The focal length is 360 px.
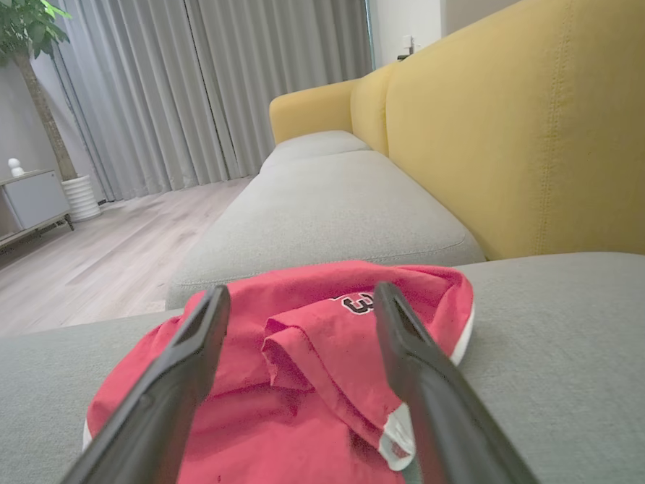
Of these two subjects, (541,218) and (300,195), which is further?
(300,195)

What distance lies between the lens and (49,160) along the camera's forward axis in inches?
116.72

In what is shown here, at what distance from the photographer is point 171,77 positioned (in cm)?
332.3

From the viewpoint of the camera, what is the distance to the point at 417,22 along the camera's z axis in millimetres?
1907

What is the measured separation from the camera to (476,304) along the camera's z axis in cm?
33.5

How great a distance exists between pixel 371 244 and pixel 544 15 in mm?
382

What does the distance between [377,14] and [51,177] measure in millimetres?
2700

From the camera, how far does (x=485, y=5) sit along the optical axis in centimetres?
123.9

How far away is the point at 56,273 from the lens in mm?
1775

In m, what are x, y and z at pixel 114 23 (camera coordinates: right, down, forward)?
(-1.865, -1.964, 3.153)

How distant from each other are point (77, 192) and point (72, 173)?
0.659 feet

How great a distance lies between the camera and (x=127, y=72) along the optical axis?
3.29 m

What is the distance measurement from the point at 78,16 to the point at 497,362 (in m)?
4.25

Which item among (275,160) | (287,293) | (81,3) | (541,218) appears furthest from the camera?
(81,3)

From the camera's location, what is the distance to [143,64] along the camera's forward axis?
327.5 cm

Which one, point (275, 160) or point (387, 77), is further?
point (275, 160)

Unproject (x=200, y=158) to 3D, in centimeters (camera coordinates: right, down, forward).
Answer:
(-122.9, -83.5, 357.3)

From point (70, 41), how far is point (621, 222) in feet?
13.86

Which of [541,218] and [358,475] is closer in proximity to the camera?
[358,475]

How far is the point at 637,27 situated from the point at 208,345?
60.4 centimetres

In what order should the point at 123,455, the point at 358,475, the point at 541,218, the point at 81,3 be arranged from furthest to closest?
the point at 81,3
the point at 541,218
the point at 358,475
the point at 123,455

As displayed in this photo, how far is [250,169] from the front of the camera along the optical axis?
3623 mm

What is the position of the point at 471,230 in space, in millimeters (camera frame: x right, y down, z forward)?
(287, -21, 716)
